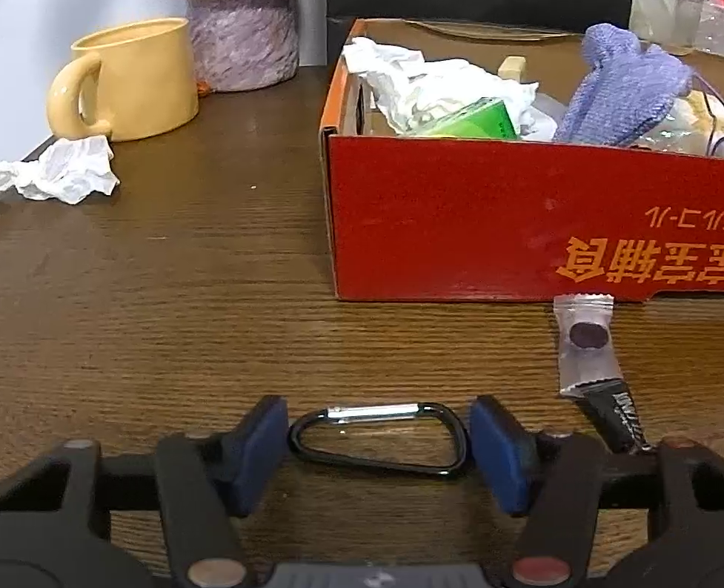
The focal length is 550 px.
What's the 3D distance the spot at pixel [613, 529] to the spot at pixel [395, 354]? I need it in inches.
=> 3.9
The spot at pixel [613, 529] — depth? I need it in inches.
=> 5.3
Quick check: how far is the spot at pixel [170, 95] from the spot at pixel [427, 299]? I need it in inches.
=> 10.8
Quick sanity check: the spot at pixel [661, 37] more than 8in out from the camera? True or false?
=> true
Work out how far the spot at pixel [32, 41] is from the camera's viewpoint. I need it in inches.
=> 20.9
